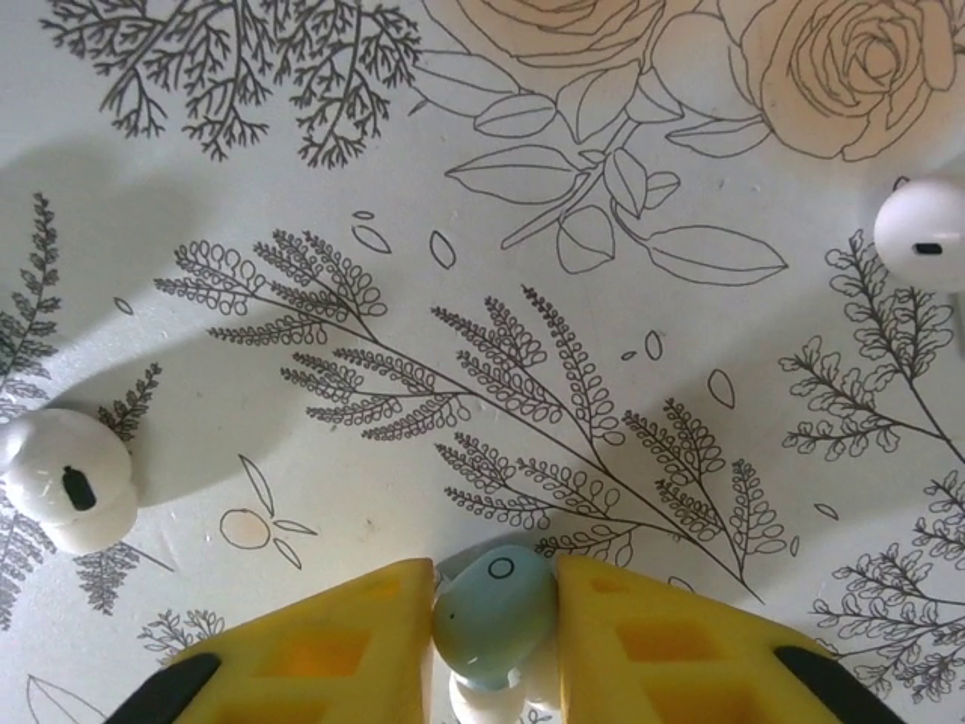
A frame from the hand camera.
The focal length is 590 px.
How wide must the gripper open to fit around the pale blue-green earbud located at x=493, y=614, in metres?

0.021 metres

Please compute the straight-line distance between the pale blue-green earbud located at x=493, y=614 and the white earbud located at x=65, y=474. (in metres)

0.063 metres

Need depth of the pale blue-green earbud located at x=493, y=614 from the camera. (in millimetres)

85 millimetres

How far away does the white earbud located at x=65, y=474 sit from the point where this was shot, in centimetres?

8.1 centimetres

